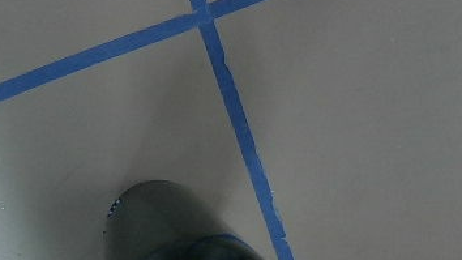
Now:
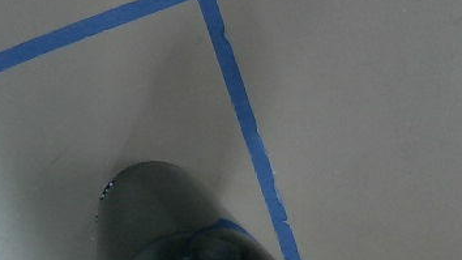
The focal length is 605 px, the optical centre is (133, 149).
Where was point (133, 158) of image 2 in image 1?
[139, 177]
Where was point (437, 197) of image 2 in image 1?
[429, 216]
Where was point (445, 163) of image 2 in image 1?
[435, 183]
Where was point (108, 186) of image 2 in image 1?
[116, 203]
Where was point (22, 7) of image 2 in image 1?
[36, 36]
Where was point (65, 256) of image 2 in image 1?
out of view
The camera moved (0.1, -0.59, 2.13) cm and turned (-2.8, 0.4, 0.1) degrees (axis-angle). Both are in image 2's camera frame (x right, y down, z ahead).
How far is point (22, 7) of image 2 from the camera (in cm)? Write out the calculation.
Same point in image 1: (36, 36)
Lens distortion: small
Corrected for the turn = (36, 36) rotated by (2.8, -0.4, -0.1) degrees = (30, 5)
Parallax in x = 30 - 22 = 8 px, too small to triangulate
Depth by eye ≈ 33.4 cm
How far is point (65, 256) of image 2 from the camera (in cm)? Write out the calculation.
Same point in image 1: out of view, so can't triangulate
Depth by eye ≈ 35.9 cm
